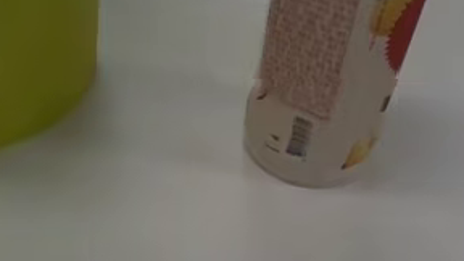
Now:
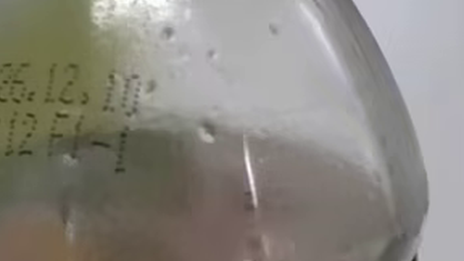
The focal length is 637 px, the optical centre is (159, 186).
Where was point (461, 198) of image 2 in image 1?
out of view
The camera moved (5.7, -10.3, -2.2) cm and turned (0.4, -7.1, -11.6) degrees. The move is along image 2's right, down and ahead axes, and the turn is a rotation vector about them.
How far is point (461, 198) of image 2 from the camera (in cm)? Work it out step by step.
In image 1: out of view, so can't triangulate
Estimated depth ≈ 44.3 cm
